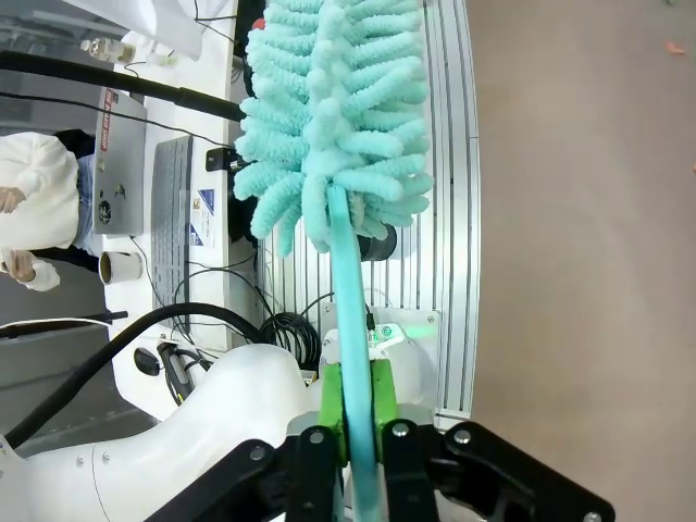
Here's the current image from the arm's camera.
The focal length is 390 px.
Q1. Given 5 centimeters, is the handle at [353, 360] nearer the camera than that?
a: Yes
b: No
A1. b

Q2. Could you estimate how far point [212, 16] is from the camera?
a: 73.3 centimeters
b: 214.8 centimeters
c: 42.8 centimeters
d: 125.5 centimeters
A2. a

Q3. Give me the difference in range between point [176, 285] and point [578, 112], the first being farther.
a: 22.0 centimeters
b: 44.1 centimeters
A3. b

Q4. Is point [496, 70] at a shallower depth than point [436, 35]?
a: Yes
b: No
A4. a

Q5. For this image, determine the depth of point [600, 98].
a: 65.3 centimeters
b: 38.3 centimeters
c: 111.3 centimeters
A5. b

